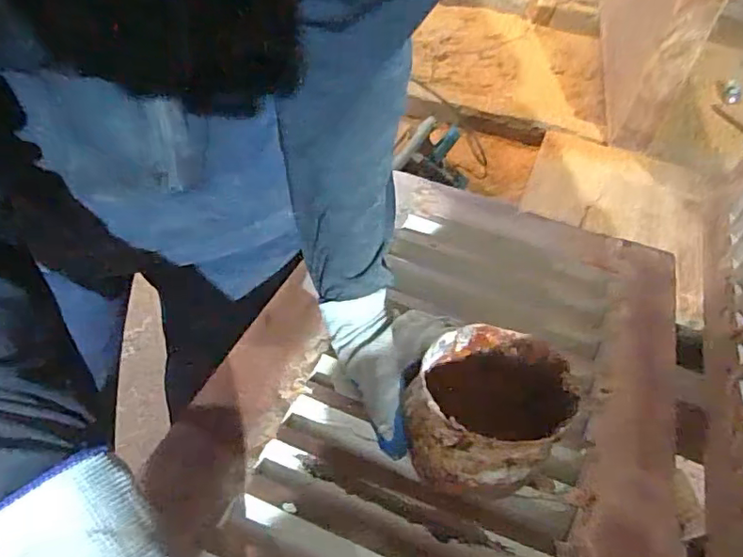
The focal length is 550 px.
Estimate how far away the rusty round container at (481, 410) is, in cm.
33.0
